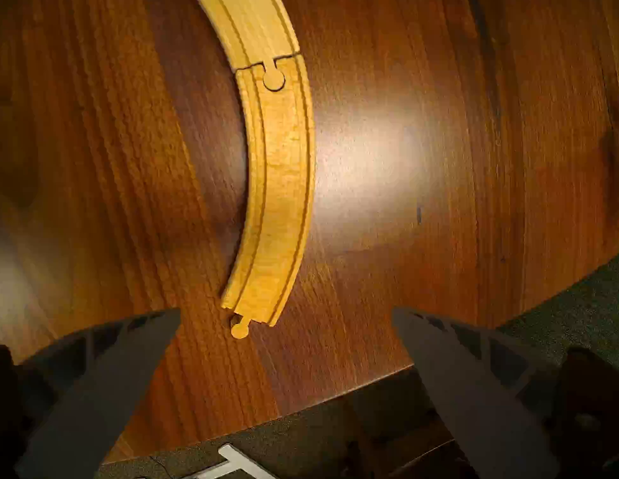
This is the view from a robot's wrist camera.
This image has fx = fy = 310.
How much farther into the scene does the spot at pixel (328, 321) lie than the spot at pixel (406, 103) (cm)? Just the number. 3
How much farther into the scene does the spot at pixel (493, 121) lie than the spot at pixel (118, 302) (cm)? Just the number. 3
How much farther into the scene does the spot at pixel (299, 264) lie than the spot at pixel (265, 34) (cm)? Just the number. 4
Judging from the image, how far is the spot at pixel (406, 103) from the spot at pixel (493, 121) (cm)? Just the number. 8
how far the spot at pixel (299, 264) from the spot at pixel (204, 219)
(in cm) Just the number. 7
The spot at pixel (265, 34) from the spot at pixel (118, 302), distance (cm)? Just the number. 19
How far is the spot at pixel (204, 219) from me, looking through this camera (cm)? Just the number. 19
